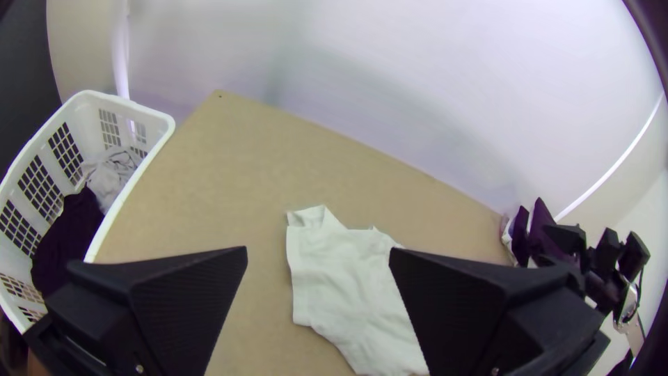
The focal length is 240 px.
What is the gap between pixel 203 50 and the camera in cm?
49.6

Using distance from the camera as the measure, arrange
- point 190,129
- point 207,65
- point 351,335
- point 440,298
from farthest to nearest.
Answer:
point 207,65, point 190,129, point 351,335, point 440,298

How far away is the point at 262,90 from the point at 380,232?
0.465 meters

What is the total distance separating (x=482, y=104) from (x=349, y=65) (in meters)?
0.372

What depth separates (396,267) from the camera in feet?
0.327

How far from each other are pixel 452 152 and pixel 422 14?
1.372ft

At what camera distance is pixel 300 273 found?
0.340 meters

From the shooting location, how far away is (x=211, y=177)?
387 mm

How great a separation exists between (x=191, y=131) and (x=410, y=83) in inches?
20.14

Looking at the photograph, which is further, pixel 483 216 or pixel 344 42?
pixel 483 216

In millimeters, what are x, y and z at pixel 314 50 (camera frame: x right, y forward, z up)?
(-7, 492, 332)

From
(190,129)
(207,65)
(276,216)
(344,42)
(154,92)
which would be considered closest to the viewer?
(276,216)

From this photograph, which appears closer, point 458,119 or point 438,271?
point 438,271

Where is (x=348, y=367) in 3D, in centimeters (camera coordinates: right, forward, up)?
(4.7, 28.2, -25.7)

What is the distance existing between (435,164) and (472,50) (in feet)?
1.248

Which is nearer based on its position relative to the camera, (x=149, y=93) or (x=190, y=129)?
(x=190, y=129)

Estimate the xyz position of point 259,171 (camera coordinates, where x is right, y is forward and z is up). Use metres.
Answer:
(-0.106, 0.428, 0.038)

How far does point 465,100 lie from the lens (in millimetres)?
508

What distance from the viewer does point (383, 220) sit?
0.465m

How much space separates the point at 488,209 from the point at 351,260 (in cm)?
58.6

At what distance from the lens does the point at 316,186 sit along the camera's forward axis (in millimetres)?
455

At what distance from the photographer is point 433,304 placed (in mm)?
69

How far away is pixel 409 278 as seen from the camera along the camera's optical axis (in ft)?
0.289
